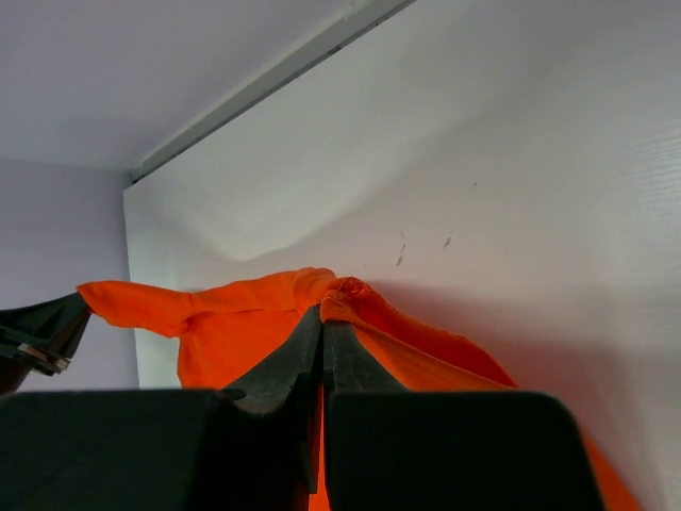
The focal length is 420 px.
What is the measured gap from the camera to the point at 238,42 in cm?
43.0

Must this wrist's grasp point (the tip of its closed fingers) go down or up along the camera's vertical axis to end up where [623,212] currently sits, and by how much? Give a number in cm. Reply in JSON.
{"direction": "up", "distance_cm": 4.4}

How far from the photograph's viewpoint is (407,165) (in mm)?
328

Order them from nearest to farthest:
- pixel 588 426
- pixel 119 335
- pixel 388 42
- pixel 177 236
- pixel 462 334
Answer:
pixel 588 426
pixel 462 334
pixel 388 42
pixel 177 236
pixel 119 335

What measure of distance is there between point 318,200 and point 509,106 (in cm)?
19.3

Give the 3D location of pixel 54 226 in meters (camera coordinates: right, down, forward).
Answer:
(-0.509, -0.057, 0.737)

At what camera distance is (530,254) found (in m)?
0.26

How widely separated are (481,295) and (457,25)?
7.49 inches

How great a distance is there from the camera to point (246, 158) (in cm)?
49.5

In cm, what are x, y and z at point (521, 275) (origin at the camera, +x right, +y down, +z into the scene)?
(11.4, 1.0, 26.6)

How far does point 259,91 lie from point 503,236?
345 millimetres

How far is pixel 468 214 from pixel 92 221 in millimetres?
738

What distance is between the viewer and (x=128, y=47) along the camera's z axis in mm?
425

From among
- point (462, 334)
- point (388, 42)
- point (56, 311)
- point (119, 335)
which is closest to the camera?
point (462, 334)

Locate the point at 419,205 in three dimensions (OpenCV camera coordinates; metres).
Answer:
(0.059, -0.040, 0.321)

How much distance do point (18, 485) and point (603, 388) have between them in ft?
0.89

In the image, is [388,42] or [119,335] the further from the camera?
[119,335]

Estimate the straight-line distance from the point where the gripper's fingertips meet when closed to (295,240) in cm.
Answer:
29.0

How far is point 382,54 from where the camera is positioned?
343 millimetres

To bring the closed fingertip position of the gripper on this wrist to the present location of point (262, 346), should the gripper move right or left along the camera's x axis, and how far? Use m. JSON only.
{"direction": "left", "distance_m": 0.078}

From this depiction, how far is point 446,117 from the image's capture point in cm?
30.2

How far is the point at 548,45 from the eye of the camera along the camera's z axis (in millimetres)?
250

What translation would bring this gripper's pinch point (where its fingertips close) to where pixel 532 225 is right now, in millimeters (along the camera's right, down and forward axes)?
(123, -40, 111)

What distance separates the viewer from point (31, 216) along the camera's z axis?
28.15 inches

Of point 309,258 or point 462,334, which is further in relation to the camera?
point 309,258

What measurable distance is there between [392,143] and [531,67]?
0.11 metres

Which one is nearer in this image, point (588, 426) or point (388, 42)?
point (588, 426)
